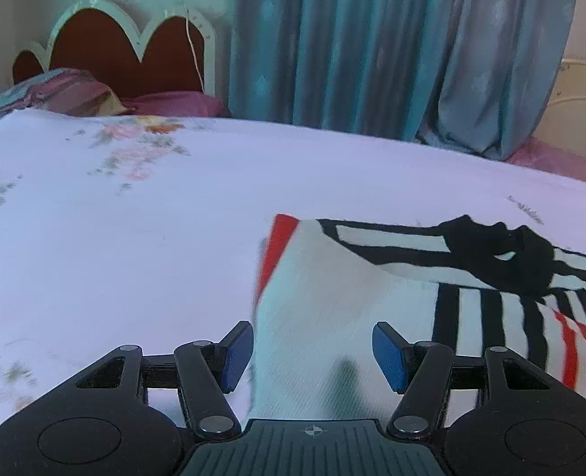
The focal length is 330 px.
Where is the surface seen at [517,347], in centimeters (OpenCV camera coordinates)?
(15.2, 7.5, 17.9)

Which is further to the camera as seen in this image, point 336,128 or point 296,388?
point 336,128

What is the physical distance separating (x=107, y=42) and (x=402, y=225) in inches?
66.97

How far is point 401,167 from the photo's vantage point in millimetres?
405

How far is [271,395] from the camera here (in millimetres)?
171

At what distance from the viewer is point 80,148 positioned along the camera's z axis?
1.261ft

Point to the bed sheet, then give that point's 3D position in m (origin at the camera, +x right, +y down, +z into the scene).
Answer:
[113, 253], at (-0.155, 0.013, 0.255)

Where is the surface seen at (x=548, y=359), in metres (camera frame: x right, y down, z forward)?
(0.178, 0.084, 0.169)

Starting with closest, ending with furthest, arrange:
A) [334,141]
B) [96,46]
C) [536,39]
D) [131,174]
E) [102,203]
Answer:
[102,203] → [131,174] → [334,141] → [536,39] → [96,46]

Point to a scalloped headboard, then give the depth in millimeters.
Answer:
[128,48], 1274 millimeters

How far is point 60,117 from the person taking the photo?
0.455 metres

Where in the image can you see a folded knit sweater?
[349,297]

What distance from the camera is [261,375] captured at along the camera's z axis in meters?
0.181

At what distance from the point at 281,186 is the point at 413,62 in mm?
1247

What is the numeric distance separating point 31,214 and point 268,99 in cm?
127.0

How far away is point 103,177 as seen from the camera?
1.120ft

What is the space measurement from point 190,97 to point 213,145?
1.159m

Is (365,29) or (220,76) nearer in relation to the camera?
(365,29)

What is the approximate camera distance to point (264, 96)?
138.5cm

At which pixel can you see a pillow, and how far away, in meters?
[57,91], 0.953 meters

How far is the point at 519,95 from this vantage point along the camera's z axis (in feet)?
3.699
